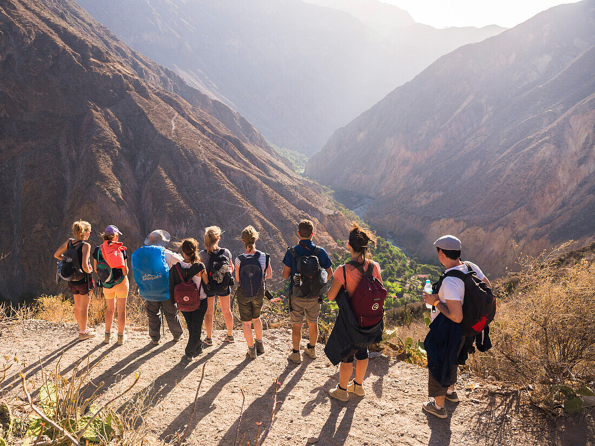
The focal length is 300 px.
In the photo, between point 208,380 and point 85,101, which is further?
point 85,101

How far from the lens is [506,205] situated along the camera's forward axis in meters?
28.2

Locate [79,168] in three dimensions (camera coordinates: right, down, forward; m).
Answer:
(-13.72, -3.40, 19.12)

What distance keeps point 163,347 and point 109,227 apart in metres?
2.07

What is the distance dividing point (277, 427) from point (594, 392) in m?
3.34

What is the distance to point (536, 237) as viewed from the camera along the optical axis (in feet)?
79.9

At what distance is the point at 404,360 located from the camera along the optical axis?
4816 mm

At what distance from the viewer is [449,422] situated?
3.24m

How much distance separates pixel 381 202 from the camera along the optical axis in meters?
43.8

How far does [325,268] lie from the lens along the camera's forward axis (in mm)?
4031

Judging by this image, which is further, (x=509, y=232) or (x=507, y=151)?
(x=507, y=151)

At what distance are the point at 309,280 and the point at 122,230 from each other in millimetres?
17153

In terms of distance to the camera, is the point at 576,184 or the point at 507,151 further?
the point at 507,151

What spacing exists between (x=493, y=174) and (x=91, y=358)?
3684cm

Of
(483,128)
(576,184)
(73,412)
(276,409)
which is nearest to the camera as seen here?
(73,412)

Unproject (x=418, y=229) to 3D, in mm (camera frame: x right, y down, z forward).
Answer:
(13227, 710, 33281)

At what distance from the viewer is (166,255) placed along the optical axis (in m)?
4.41

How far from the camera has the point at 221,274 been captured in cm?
416

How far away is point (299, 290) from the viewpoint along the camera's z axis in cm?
388

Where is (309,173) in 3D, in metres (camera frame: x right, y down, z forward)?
(2.90, -11.86, 72.50)

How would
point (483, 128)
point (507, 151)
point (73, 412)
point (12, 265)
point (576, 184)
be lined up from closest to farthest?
point (73, 412), point (12, 265), point (576, 184), point (507, 151), point (483, 128)

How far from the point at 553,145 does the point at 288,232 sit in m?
26.4

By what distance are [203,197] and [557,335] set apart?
19069mm
